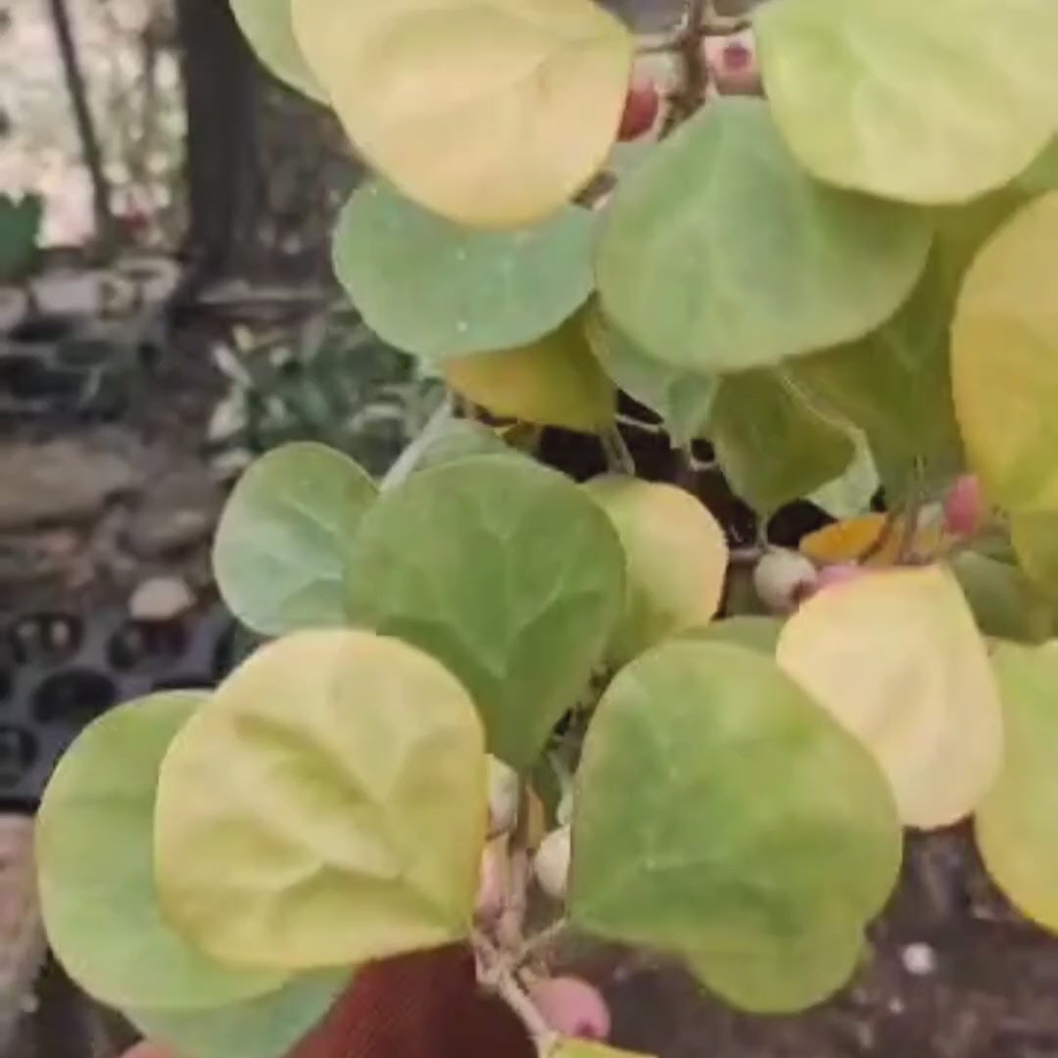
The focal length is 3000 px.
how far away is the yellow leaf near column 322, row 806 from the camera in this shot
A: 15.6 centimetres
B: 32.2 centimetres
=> B: 32.2 centimetres
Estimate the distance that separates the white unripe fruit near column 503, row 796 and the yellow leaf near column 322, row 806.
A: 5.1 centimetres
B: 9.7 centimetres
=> A: 5.1 centimetres
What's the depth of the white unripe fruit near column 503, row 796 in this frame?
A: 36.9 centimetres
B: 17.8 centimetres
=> A: 36.9 centimetres
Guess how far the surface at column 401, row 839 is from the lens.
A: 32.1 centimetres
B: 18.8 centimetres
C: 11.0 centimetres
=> A: 32.1 centimetres
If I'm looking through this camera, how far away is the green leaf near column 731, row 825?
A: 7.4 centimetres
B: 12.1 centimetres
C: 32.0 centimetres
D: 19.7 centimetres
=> C: 32.0 centimetres
